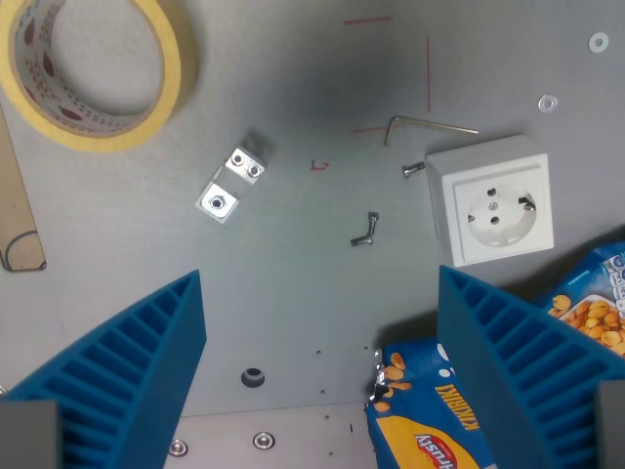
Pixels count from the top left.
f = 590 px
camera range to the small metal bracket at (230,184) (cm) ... 37.3
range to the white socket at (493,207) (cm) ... 37.1
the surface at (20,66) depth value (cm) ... 32.7
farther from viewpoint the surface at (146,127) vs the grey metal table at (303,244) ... grey metal table at (303,244)
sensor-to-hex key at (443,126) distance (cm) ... 38.3
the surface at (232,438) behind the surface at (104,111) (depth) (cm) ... 10.5
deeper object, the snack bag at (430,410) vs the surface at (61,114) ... snack bag at (430,410)
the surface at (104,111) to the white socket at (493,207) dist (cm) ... 25.3
